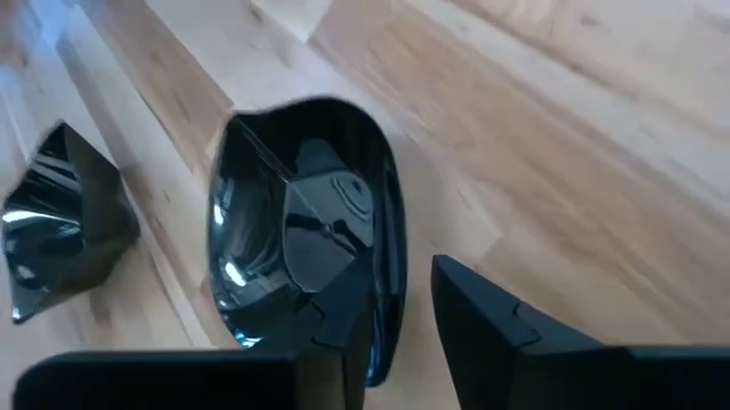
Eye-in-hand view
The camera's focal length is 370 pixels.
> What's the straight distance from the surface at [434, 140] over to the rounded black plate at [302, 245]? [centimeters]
Best guess: 6.4 cm.
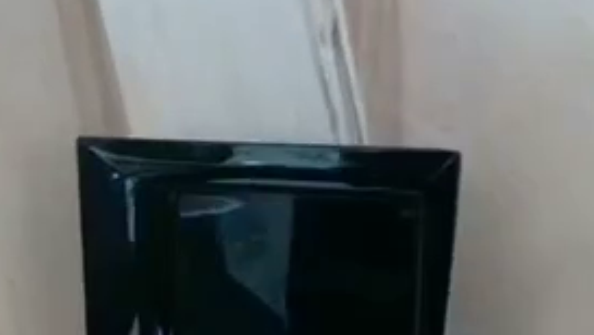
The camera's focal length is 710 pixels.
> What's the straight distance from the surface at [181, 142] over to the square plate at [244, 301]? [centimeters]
Best guess: 2.9 cm.
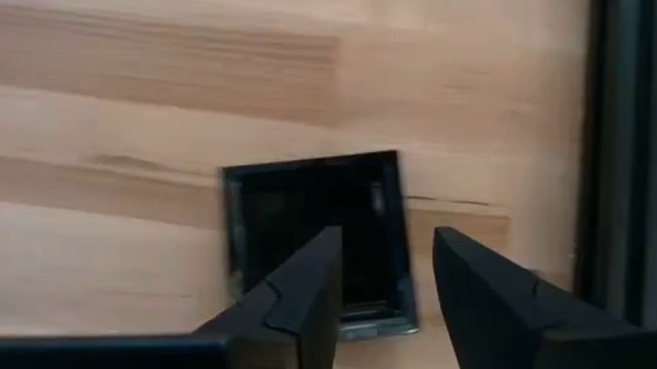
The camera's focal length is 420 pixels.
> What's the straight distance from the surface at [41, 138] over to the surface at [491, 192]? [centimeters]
Best guess: 18.5 cm.
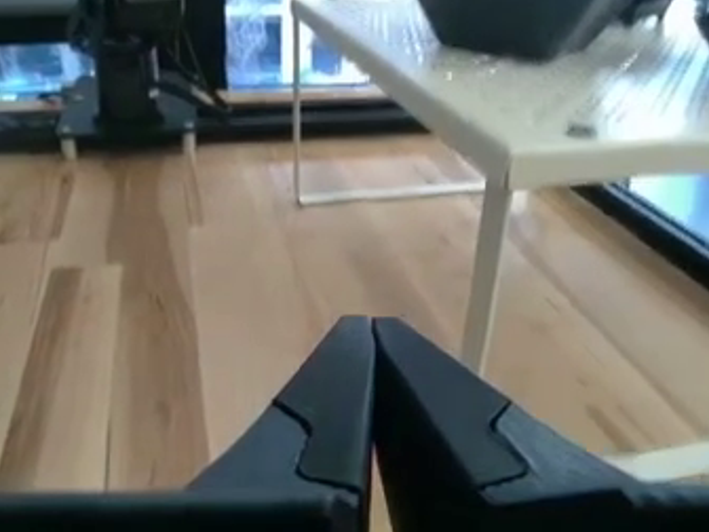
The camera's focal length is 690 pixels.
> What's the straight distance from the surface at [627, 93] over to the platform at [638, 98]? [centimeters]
Best guess: 0.7 cm.
